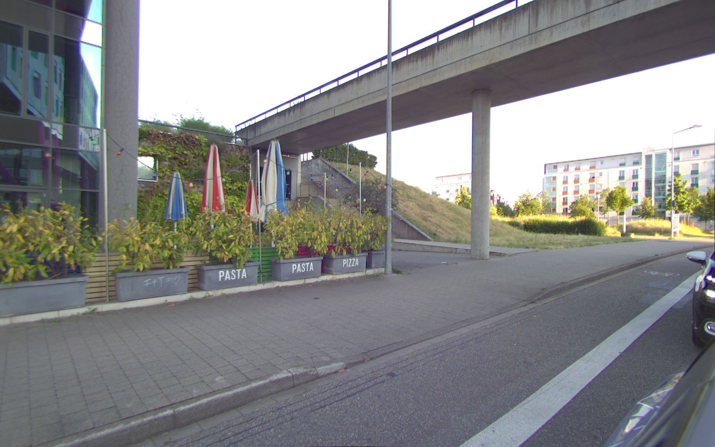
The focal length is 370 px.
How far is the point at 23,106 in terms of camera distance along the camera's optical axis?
1126cm

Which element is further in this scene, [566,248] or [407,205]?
[407,205]

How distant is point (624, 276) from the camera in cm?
937

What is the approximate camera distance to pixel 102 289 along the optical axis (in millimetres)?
5730

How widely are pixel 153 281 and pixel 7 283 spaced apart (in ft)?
5.45

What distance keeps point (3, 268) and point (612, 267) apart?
1290 centimetres

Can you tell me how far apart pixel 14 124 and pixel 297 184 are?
14462 mm

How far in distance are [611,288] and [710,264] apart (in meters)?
3.63

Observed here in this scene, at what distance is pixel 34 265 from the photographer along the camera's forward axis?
4780mm

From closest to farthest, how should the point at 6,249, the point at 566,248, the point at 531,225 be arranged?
1. the point at 6,249
2. the point at 566,248
3. the point at 531,225

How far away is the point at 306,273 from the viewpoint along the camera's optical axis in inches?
299

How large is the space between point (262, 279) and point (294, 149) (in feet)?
54.3

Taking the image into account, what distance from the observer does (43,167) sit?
1155 centimetres

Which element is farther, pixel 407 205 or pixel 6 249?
pixel 407 205

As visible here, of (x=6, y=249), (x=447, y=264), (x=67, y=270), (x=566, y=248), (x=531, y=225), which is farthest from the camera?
(x=531, y=225)

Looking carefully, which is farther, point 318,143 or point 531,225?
point 531,225

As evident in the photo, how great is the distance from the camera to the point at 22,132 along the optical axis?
11.2 m

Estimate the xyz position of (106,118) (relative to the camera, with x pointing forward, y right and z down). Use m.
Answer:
(7.32, -4.88, -1.92)

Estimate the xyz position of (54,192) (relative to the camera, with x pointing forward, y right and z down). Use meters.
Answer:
(11.74, -9.47, -0.82)

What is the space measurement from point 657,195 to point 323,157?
74.2 m

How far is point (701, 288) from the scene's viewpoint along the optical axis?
4.20 meters

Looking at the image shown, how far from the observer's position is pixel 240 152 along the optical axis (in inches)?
837

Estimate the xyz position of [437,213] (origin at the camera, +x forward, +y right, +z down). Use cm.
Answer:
(2517, 573, -36)
